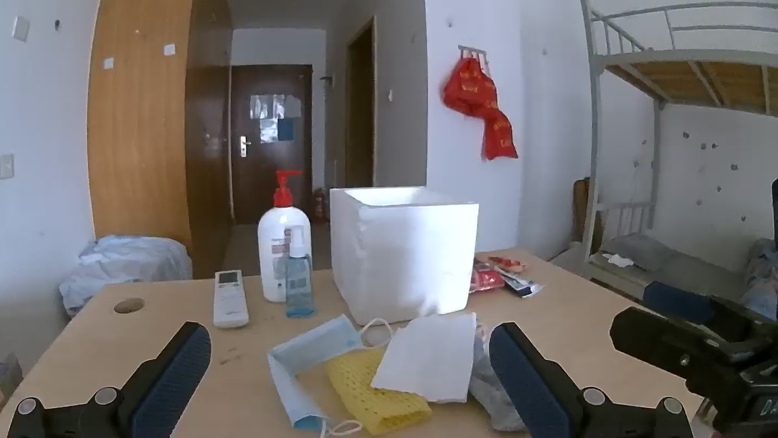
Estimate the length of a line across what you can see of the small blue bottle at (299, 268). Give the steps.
Physical size ≈ 12.9 cm
Opposite edges: (299, 226), (300, 317)
Apparent size = sqrt((300 - 299)^2 + (317 - 226)^2) = 91 px
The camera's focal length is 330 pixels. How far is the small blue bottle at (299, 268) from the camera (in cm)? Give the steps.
Depth = focal length * physical size / apparent size = 330 * 12.9 / 91 = 46.8 cm
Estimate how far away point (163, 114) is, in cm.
142.0
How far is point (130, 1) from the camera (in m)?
1.19
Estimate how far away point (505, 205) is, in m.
1.94
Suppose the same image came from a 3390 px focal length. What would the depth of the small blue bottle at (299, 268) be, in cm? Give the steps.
Depth = focal length * physical size / apparent size = 3390 * 12.9 / 91 = 480.6 cm
